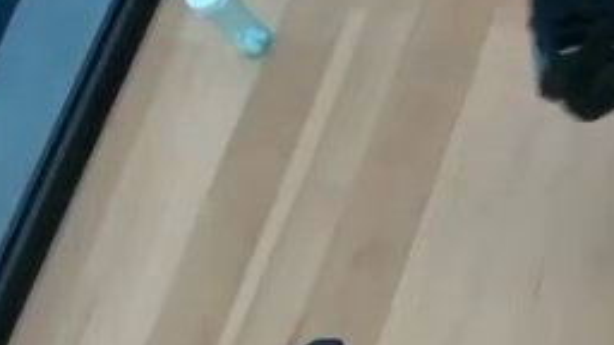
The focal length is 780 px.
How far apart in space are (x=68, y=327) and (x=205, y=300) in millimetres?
96

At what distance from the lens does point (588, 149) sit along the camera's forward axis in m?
0.407

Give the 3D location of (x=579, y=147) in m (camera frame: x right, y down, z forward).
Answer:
(0.148, -0.014, 0.410)

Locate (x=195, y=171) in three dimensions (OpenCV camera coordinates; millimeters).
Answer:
(-68, 1, 512)

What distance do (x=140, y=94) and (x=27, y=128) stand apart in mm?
1421

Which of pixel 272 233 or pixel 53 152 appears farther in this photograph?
pixel 53 152

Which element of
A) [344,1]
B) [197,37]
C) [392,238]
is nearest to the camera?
[392,238]

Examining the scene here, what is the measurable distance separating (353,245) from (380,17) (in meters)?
0.149

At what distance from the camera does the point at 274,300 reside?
0.454 meters

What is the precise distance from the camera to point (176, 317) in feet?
1.566

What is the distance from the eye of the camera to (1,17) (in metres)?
2.058

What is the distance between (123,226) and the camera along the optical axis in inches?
20.44

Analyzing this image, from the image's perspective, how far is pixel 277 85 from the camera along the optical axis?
0.512 meters

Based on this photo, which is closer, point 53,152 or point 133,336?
point 133,336

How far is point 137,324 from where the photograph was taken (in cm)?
48.7

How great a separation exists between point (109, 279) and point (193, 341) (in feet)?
0.253

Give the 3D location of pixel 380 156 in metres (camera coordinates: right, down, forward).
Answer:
(0.044, -0.009, 0.461)

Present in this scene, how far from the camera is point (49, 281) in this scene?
527 millimetres

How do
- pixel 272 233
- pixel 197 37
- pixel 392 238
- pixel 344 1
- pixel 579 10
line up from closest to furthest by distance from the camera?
pixel 579 10 → pixel 392 238 → pixel 272 233 → pixel 344 1 → pixel 197 37

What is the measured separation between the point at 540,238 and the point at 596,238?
2.9 cm

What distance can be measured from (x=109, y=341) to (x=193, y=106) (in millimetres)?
159

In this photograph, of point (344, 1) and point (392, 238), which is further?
point (344, 1)

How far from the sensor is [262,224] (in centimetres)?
47.7
